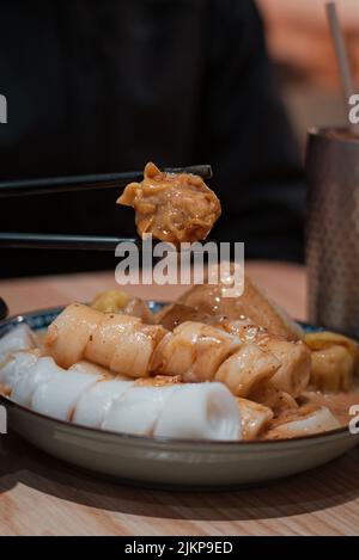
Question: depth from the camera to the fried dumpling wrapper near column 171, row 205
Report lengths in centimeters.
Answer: 55.2 cm

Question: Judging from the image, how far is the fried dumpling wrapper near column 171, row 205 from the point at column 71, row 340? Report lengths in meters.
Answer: 0.072 m

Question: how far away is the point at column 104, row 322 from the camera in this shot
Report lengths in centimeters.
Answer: 54.7 cm

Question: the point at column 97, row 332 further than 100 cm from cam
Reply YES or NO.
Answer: NO

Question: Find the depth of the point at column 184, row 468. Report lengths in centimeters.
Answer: 49.5 cm

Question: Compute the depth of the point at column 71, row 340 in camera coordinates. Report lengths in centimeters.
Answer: 54.5 cm

